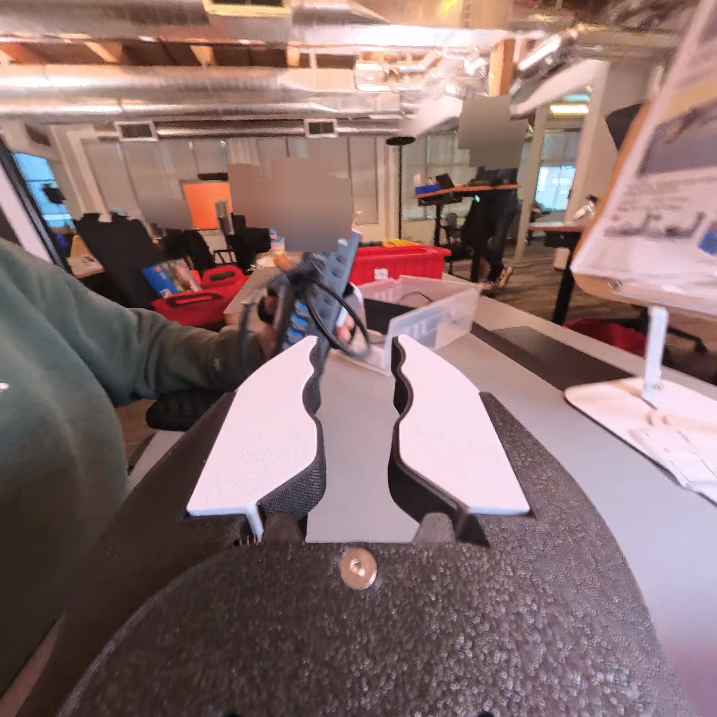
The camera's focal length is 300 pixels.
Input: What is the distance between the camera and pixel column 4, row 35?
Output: 2.73 m
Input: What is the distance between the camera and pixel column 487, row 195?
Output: 3.22 m
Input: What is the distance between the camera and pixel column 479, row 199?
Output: 3.37 m
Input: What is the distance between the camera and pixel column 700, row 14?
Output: 0.30 m
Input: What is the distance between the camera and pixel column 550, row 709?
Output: 0.04 m
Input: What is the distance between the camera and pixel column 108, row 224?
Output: 1.05 m
